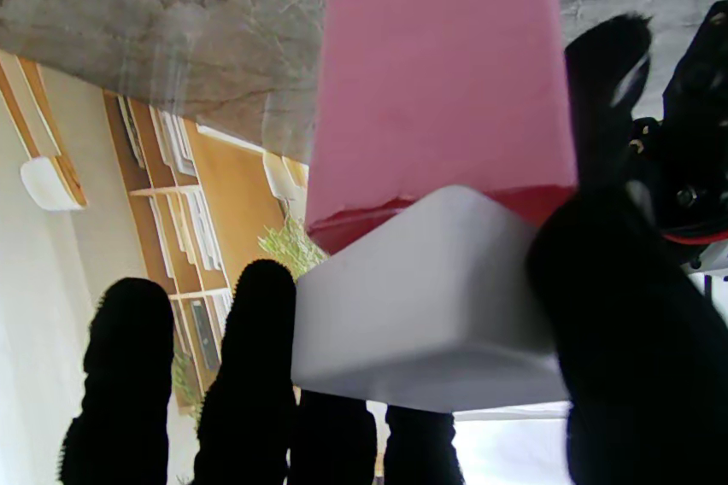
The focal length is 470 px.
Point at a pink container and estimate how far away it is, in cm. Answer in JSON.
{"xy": [444, 83], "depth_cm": 10.5}
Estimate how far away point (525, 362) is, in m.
0.08
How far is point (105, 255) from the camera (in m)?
0.42
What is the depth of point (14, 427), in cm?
32.6
